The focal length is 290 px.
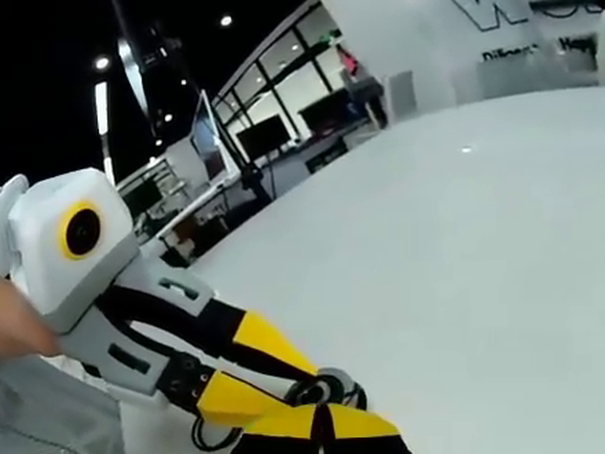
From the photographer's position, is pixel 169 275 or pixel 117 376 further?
pixel 169 275

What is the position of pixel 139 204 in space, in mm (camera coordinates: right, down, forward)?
(-1895, -308, 3016)

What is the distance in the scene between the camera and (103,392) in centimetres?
25.9

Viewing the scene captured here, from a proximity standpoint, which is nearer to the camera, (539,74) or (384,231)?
(384,231)

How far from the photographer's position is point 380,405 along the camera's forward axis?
12.3 centimetres

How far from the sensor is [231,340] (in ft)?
0.441

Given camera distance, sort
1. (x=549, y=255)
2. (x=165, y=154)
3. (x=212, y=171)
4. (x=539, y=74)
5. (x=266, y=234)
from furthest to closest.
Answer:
(x=165, y=154)
(x=539, y=74)
(x=212, y=171)
(x=266, y=234)
(x=549, y=255)

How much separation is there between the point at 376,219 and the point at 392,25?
240.8 centimetres

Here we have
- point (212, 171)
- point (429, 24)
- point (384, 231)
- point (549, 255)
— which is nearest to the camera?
point (549, 255)

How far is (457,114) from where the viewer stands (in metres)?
0.731

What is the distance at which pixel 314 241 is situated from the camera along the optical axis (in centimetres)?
37.1

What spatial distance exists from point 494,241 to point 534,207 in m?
0.063

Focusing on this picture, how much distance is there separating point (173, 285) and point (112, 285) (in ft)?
0.132

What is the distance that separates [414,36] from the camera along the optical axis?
1.877 m

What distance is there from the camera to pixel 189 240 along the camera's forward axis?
361.8 centimetres

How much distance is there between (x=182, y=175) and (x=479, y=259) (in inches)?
188.47

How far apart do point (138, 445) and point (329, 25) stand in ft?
11.802

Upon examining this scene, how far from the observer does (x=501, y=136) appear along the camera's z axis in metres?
0.397

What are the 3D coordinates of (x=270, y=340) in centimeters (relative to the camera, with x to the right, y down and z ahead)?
(-1.7, 5.7, 13.9)

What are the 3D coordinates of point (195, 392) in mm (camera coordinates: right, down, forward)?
(-49, 71, 107)

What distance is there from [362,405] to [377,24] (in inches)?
105.53

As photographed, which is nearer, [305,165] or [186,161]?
[305,165]

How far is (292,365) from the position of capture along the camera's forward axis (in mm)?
133
